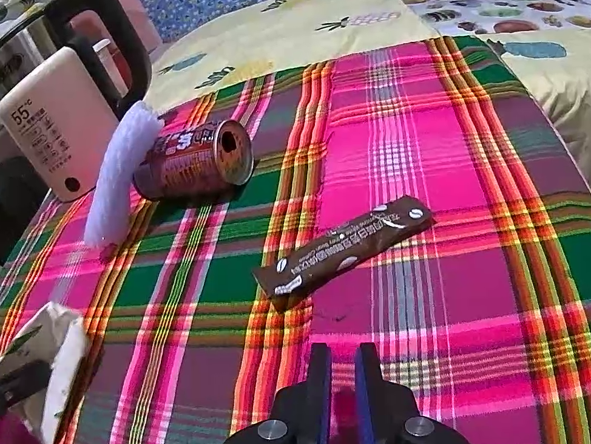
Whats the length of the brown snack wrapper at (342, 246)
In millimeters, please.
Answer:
about 92 millimeters
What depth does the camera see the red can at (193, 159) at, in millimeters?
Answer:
about 222 millimeters
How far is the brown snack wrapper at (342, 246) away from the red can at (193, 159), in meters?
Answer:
about 0.117 meters
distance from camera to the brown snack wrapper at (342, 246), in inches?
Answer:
about 7.2 inches
